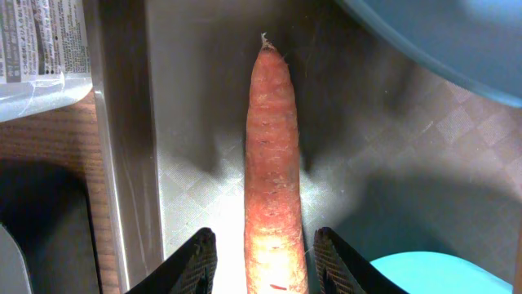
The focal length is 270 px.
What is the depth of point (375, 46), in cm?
10.3
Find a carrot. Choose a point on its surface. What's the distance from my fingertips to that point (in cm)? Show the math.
Where the fingertips would meet: at (260, 241), depth ≈ 9.5 cm
Carrot: at (274, 248), depth ≈ 10.0 cm
Forward = object depth − fingertip depth = 10.0 − 9.5 = 0.5 cm
Right of the fingertips ≈ 0.5 cm
Down from the fingertips ≈ 0.4 cm
Straight-line distance = √(forward² + right² + down²) = √(0.5² + 0.5² + 0.4²) = 0.8 cm
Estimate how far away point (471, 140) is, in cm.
11.4
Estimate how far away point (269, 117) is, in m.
0.094
